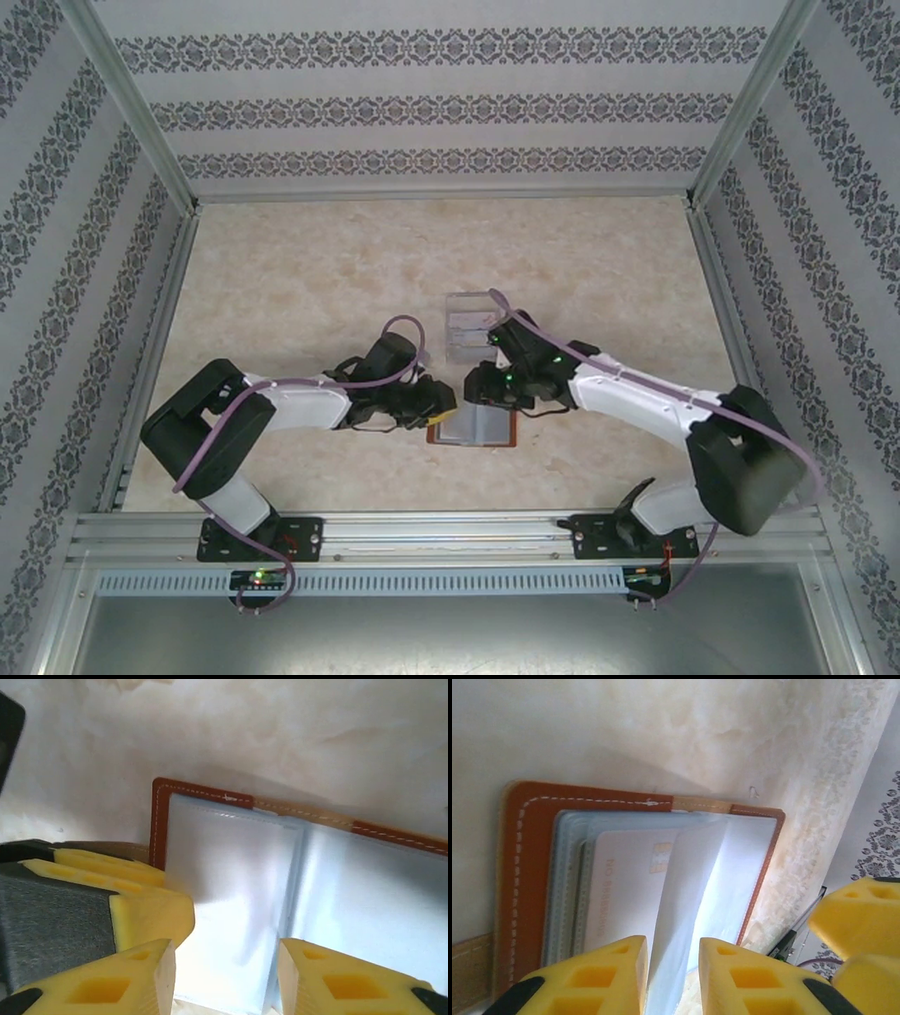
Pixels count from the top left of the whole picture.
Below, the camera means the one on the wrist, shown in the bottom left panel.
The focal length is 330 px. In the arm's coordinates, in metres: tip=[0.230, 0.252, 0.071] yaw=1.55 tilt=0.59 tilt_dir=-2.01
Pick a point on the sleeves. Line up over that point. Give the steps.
Sleeves: at (232, 895)
Going straight down, the gripper lands at: (293, 888)
Offset right in the picture ~ -0.028 m
Offset up in the picture ~ -0.008 m
Picture right, in the arm's axes = (cos(yaw), sin(yaw)) = (cos(1.55), sin(1.55)) = (0.021, 1.000)
Picture up, in the arm's axes = (-sin(yaw), cos(yaw)) = (-1.000, 0.021)
Move = offset right * picture right + offset up * picture up = -0.028 * (0.021, 1.000) + (-0.008) * (-1.000, 0.021) = (0.007, -0.028) m
Target = tip + move = (0.230, 0.252) + (0.007, -0.028) = (0.237, 0.224) m
Length of the move = sqrt(0.007**2 + (-0.028)**2) = 0.029 m
Lined up to begin with (within 0.02 m)? 0.029 >= 0.02, so no
